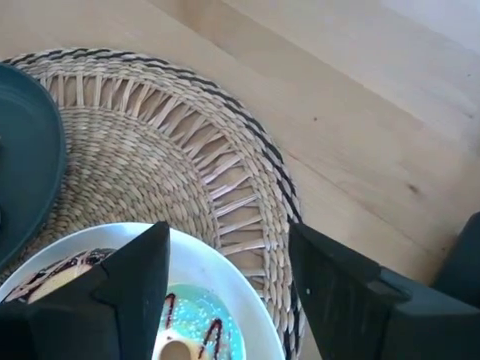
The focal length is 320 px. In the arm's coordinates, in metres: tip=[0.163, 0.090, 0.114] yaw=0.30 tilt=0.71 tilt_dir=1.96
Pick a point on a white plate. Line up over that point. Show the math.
White plate: pixel (234, 290)
Where the gripper would land: (233, 263)
Gap right in the picture ≈ -0.001 m
Gap up in the picture ≈ -0.016 m
Picture right, in the arm's axes = (cos(yaw), sin(yaw)) = (cos(0.30), sin(0.30)) = (0.955, 0.296)
Picture up, in the arm's axes = (-sin(yaw), cos(yaw)) = (-0.296, 0.955)
Move = gap right × picture right + gap up × picture up = -0.001 × (0.955, 0.296) + (-0.016) × (-0.296, 0.955) = (0.004, -0.016) m
New position = tip + move = (0.163, 0.090) + (0.004, -0.016) = (0.167, 0.074) m
Distance to move = √(0.004² + (-0.016)²) = 0.016 m
Lined up before moving (within 0.02 m)? 0.016 < 0.02, so yes
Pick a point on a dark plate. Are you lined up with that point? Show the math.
Dark plate: pixel (6, 110)
Where the gripper would land: (233, 263)
Gap right in the picture ≈ -0.186 m
Gap up in the picture ≈ 0.126 m
Picture right, in the arm's axes = (cos(yaw), sin(yaw)) = (cos(0.30), sin(0.30)) = (0.955, 0.296)
Picture up, in the arm's axes = (-sin(yaw), cos(yaw)) = (-0.296, 0.955)
Move = gap right × picture right + gap up × picture up = -0.186 × (0.955, 0.296) + 0.126 × (-0.296, 0.955) = (-0.215, 0.065) m
New position = tip + move = (0.163, 0.090) + (-0.215, 0.065) = (-0.052, 0.155) m
Distance to move = √((-0.215)² + 0.065²) = 0.225 m
Lined up (within 0.02 m)? 0.225 ≥ 0.02, so no
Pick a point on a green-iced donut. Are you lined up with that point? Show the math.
Green-iced donut: pixel (189, 325)
Where the gripper would land: (233, 263)
Gap right in the picture ≈ -0.027 m
Gap up in the picture ≈ -0.036 m
Picture right, in the arm's axes = (cos(yaw), sin(yaw)) = (cos(0.30), sin(0.30)) = (0.955, 0.296)
Picture up, in the arm's axes = (-sin(yaw), cos(yaw)) = (-0.296, 0.955)
Move = gap right × picture right + gap up × picture up = -0.027 × (0.955, 0.296) + (-0.036) × (-0.296, 0.955) = (-0.015, -0.042) m
New position = tip + move = (0.163, 0.090) + (-0.015, -0.042) = (0.148, 0.048) m
Distance to move = √((-0.015)² + (-0.042)²) = 0.045 m
Lined up (within 0.02 m)? 0.045 ≥ 0.02, so no
